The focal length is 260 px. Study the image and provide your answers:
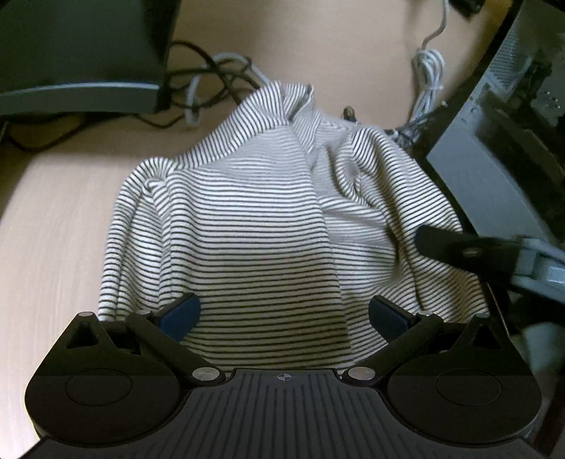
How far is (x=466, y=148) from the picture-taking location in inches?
12.30

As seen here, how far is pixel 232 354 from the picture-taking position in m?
0.13

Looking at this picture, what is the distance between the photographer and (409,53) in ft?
1.01

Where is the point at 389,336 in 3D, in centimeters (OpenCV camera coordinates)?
(4.9, 5.0, 10.9)

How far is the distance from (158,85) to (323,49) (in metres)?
0.28

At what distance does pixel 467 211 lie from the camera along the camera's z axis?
0.32 meters

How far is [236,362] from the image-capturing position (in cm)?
12.5

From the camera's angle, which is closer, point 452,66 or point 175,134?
point 175,134

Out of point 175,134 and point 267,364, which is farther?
point 175,134

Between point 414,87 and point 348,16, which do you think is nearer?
point 348,16

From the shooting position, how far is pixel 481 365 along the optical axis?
0.05 m

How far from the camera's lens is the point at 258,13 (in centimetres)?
24.4

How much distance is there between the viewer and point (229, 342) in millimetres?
131

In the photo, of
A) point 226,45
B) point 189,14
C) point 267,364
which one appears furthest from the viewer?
point 226,45

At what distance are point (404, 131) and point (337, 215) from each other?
0.960 ft

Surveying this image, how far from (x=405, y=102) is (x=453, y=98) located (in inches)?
3.49

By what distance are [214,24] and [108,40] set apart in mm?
217

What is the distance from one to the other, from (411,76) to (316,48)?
171mm

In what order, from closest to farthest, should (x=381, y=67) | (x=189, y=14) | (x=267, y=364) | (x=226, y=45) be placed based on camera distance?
(x=267, y=364) < (x=189, y=14) < (x=226, y=45) < (x=381, y=67)

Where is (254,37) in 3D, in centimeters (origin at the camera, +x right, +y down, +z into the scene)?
(-3.7, -24.5, 27.0)

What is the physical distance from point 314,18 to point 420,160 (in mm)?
276

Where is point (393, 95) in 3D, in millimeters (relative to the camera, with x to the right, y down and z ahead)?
(180, -220, 367)

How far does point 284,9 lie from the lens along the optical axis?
0.24 metres
